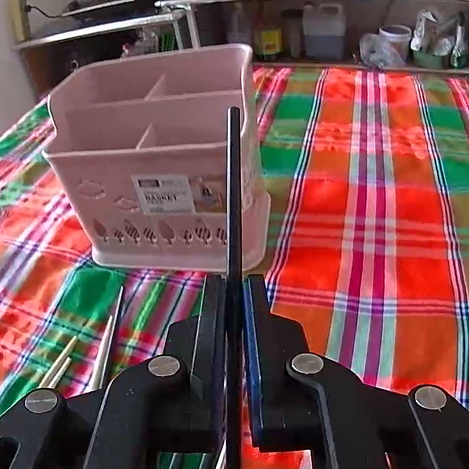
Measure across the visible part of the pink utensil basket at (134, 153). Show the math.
True size ≈ 17.2 cm
Edges: (142, 56), (168, 269)
Size in pixels = √((168 − 142)² + (269 − 56)²) = 215 px
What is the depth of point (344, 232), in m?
0.304
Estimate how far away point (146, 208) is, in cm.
27.2
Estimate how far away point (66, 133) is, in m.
0.288
